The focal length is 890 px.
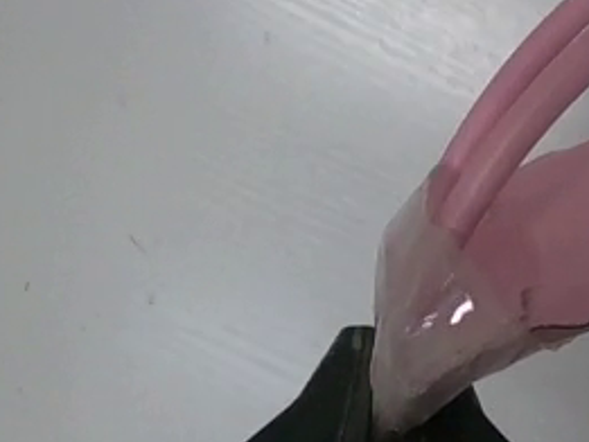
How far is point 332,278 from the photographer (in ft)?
1.145

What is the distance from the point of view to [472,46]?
1.037ft

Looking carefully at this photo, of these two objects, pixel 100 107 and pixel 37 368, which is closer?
pixel 100 107

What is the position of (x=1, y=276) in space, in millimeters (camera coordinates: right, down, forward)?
(-123, 24, 401)

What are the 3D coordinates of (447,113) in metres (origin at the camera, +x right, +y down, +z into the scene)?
(0.057, -0.039, 0.323)

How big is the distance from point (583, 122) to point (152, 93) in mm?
167

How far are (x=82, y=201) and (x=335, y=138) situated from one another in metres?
0.112

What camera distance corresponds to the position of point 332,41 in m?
0.334

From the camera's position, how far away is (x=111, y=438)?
0.396 metres

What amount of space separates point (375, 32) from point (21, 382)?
8.59 inches

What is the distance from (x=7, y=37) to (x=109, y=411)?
160 mm

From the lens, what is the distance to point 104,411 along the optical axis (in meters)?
0.395

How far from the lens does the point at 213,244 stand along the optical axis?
0.364 metres

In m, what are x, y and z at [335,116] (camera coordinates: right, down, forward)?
(0.016, -0.039, 0.338)

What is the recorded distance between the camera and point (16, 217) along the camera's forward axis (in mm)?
393

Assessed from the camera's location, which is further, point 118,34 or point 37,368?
point 37,368

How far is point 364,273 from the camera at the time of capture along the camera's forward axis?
13.53 inches

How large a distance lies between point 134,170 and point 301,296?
0.276 ft

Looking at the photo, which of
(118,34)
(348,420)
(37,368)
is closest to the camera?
(348,420)

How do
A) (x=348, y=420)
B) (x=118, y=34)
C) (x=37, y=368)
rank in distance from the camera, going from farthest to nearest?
(x=37, y=368)
(x=118, y=34)
(x=348, y=420)

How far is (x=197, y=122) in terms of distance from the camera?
35.8 cm

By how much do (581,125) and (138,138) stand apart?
0.173 metres
